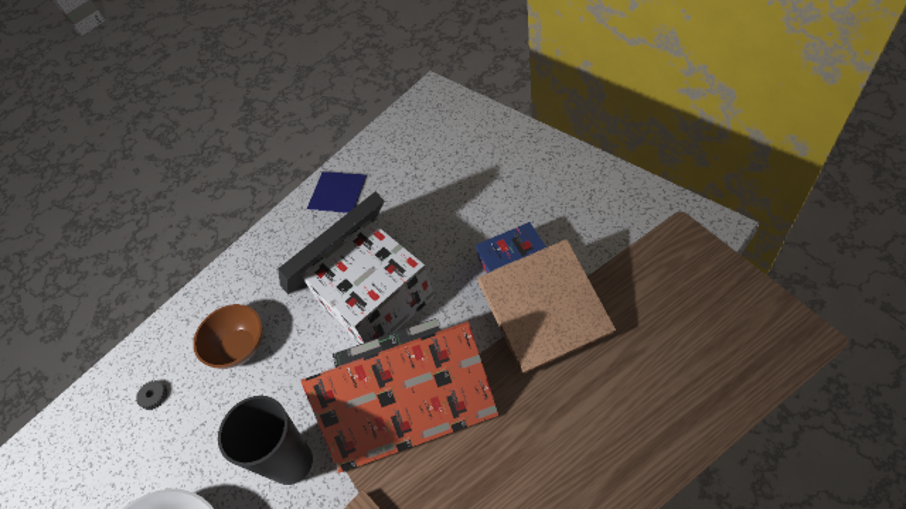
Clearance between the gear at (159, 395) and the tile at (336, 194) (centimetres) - 28 cm
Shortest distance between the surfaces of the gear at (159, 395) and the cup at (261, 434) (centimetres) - 15 cm
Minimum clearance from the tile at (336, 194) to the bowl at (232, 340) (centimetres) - 17 cm
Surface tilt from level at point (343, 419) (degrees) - 51°
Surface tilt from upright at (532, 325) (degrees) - 73°
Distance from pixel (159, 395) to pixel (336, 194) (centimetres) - 33 cm
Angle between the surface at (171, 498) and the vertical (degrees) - 23°
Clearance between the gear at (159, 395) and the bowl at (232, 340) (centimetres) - 5 cm
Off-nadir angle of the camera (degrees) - 35°
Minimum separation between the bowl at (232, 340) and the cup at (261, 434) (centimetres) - 10 cm
